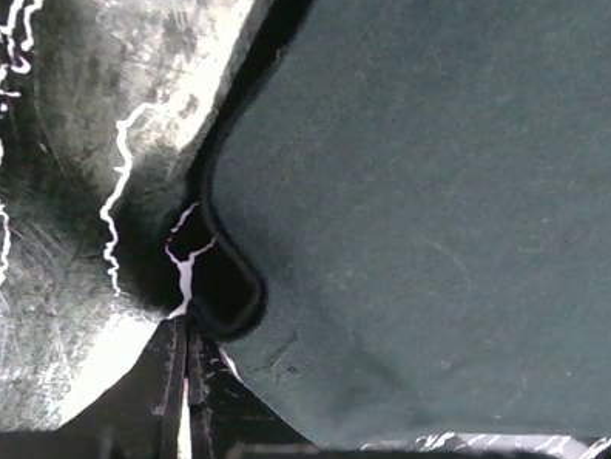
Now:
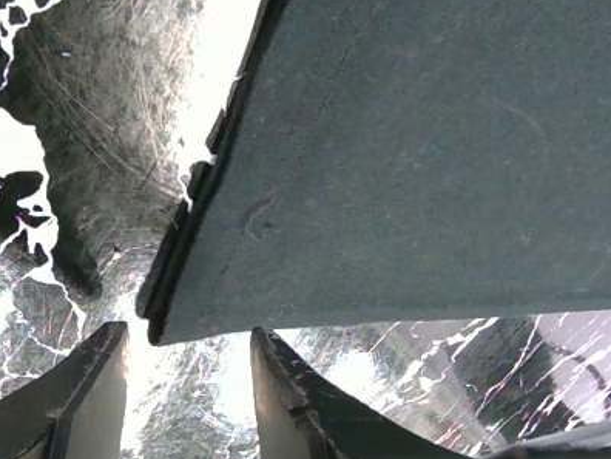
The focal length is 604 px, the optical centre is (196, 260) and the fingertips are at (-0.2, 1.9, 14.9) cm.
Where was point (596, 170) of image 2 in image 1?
[515, 309]
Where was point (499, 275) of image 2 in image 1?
[419, 396]
